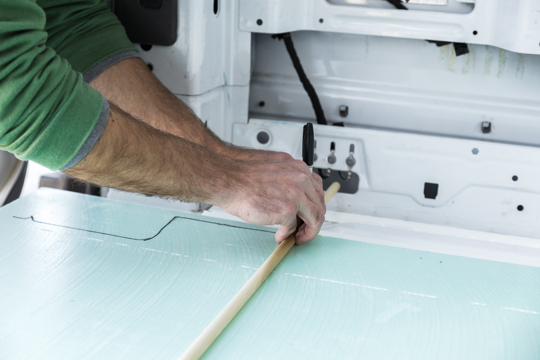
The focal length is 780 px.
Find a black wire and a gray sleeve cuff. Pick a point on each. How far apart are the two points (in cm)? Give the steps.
Black wire: at (303, 76), depth ≈ 141.4 cm
Gray sleeve cuff: at (92, 136), depth ≈ 91.1 cm
Offset across the image ≈ 30.0 cm
Depth offset = 141.4 − 91.1 = 50.3 cm
Straight-line distance = √(offset across the image² + depth offset²) = √(30.0² + 50.3²) = 58.6 cm
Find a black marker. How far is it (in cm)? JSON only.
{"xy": [308, 146], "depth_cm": 109.3}
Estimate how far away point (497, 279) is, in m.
1.00
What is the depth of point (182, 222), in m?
1.12
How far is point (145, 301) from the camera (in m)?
0.93
